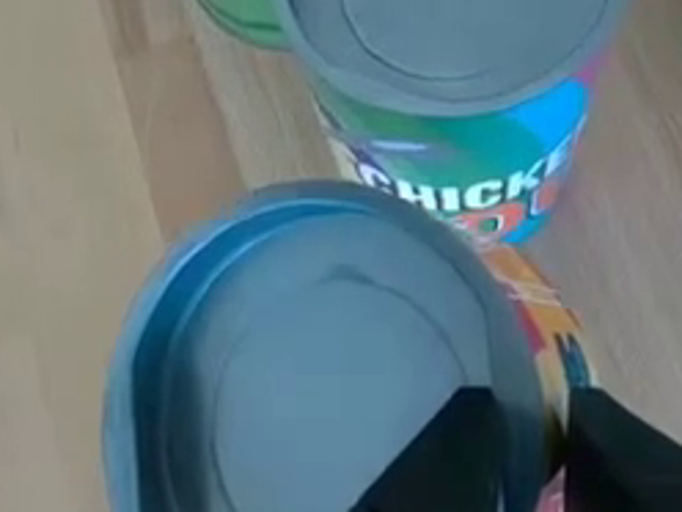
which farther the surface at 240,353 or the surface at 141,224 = the surface at 141,224
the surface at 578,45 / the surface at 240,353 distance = 78mm
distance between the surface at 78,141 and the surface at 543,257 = 164mm
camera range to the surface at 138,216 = 292mm
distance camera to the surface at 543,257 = 223mm
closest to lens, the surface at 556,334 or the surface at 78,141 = the surface at 556,334
